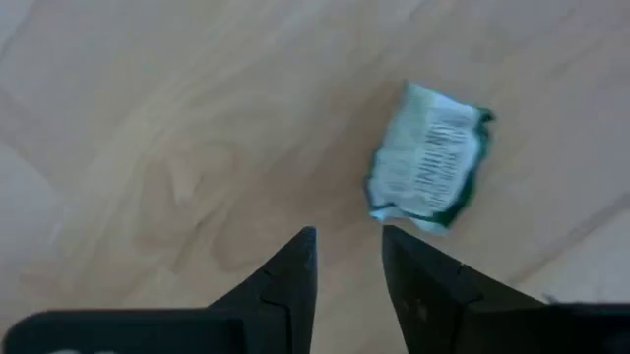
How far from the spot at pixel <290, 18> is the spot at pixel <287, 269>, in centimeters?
8.0 centimeters
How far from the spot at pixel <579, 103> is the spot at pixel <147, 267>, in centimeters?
17.1 centimeters
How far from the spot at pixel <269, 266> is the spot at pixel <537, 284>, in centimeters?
10.5 centimeters
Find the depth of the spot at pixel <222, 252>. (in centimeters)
12.7 centimeters
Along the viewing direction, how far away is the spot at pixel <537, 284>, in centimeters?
11.8 centimeters
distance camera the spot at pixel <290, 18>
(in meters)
0.104 meters
